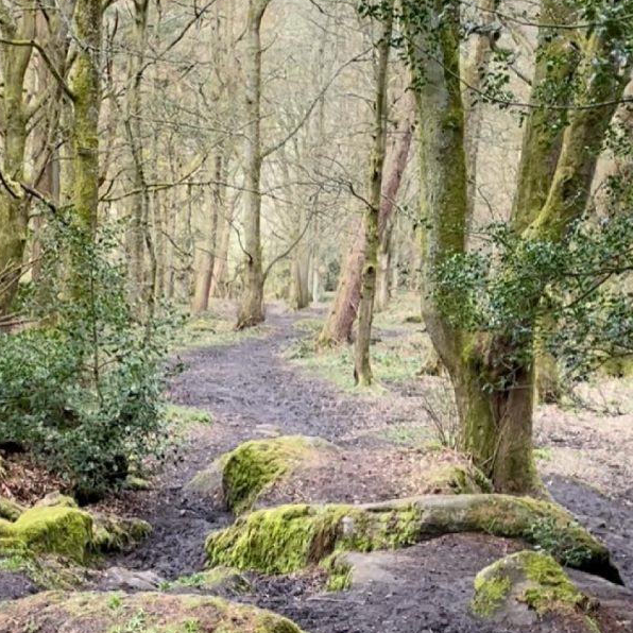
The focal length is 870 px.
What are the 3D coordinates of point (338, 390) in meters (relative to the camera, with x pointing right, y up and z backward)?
(0.39, -1.36, -15.98)

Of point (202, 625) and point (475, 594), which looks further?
point (475, 594)

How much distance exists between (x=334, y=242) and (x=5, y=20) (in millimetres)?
31216

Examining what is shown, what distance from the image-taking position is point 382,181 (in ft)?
60.7

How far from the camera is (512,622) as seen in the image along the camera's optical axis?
5.95m

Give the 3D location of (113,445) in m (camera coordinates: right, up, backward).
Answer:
(-2.17, -1.38, -9.09)

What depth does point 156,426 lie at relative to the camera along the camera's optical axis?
9.38m

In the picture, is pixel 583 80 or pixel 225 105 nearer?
pixel 583 80

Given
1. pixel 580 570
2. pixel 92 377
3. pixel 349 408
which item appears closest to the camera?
pixel 580 570

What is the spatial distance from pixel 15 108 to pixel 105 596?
11151mm

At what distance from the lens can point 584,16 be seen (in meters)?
4.60

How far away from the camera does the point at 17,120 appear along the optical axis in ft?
46.5

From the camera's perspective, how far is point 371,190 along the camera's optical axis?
593 inches

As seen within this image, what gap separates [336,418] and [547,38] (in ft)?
30.2

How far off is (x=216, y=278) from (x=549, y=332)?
128ft

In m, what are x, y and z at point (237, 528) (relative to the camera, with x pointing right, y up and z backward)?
(-0.74, -1.97, -7.98)

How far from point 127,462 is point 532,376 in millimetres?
4415

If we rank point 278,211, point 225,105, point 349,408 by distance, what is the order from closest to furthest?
point 349,408 < point 225,105 < point 278,211

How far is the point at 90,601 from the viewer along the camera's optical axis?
5058 millimetres

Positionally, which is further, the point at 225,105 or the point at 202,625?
the point at 225,105

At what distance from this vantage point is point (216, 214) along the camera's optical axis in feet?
102

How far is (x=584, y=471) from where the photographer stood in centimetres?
1176

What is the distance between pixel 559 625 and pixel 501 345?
3.09 metres
